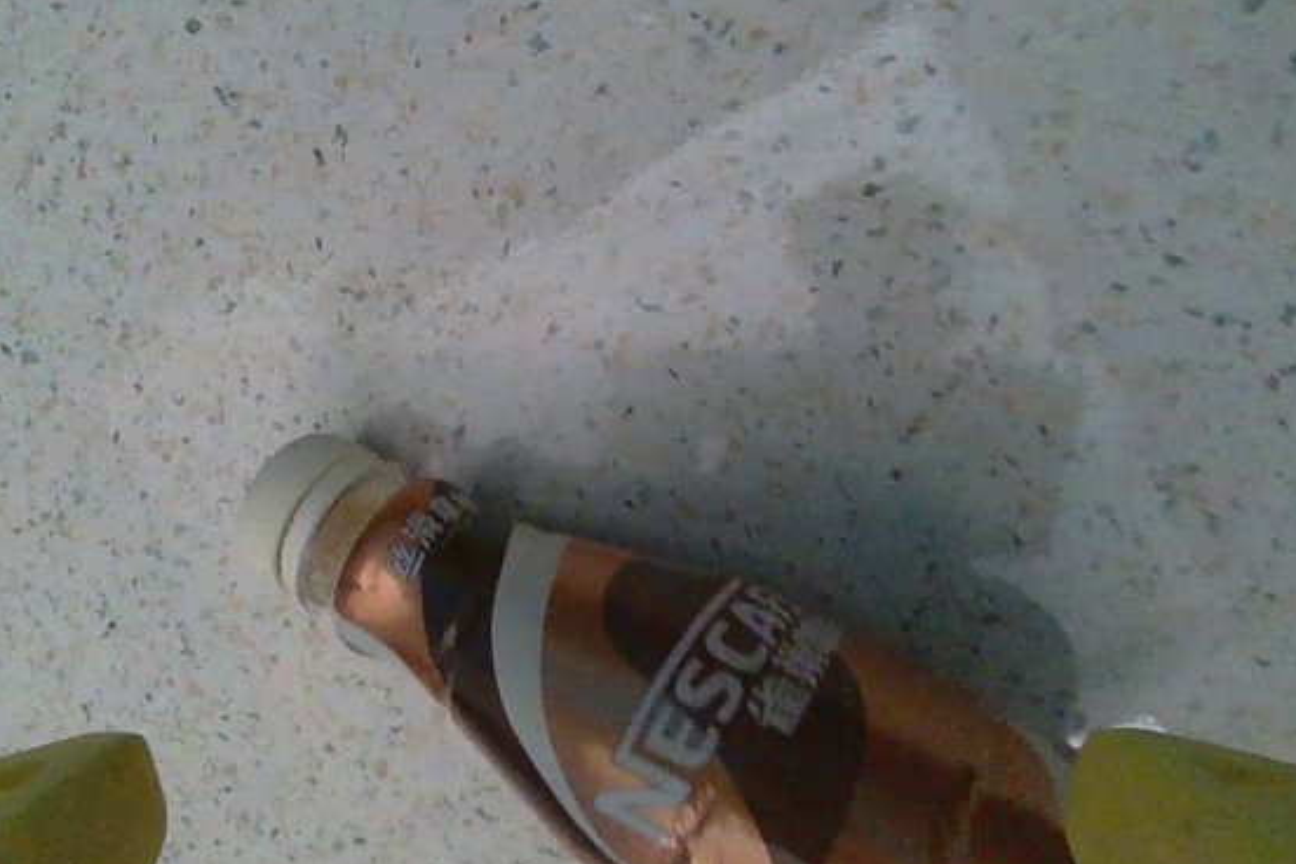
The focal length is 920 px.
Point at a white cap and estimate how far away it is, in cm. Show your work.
Location: (299, 484)
Edge pixels: (253, 567), (342, 438)
Apparent size = √((342 - 253)² + (567 - 438)²) = 157 px
True size ≈ 3.0 cm
Distance = focal length · true size / apparent size = 920 · 3.0 / 157 = 17.6 cm
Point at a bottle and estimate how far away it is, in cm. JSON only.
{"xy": [811, 801], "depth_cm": 12.7}
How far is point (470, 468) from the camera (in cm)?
19.5
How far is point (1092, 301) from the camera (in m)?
0.16
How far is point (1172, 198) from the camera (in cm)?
15.0
